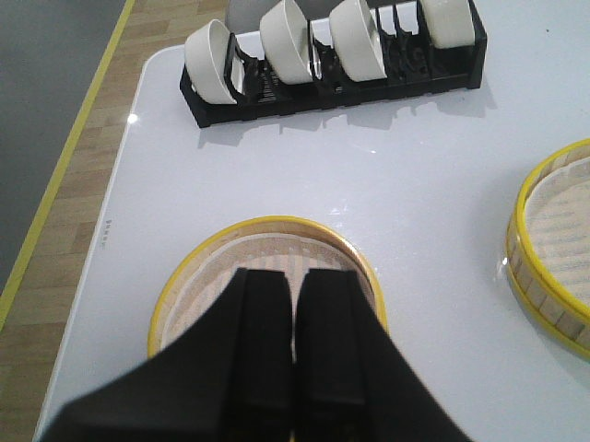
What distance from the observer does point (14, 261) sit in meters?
1.634

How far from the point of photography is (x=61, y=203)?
5.873 ft

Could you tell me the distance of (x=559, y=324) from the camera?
1.291 ft

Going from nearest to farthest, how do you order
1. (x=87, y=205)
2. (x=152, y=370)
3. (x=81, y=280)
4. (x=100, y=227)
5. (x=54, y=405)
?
1. (x=152, y=370)
2. (x=54, y=405)
3. (x=81, y=280)
4. (x=100, y=227)
5. (x=87, y=205)

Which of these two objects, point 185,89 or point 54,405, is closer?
point 54,405

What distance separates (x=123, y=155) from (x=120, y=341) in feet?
0.955

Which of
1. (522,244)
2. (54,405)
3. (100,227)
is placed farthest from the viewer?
(100,227)

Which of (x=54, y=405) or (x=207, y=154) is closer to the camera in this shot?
(x=54, y=405)

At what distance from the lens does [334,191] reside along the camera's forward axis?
0.560 m

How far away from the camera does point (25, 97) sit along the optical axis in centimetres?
183.3

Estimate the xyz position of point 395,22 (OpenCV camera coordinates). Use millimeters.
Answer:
(146, -263, 670)

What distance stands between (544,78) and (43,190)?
1.816 metres

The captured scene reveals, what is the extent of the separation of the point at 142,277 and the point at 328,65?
0.388 metres

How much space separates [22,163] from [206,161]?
1.455 m

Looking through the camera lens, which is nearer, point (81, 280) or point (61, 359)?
point (61, 359)

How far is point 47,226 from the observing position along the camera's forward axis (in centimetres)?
172.9

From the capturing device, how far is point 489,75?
2.048 ft

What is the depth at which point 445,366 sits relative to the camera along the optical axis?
1.359 ft

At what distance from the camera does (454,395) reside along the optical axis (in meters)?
0.400

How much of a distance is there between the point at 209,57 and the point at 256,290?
550 mm

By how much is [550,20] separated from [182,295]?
0.640m

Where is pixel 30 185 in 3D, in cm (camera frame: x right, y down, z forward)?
(-102.4, -5.8, 176.2)

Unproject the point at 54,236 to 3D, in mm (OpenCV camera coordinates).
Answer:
(-896, 132, 1695)
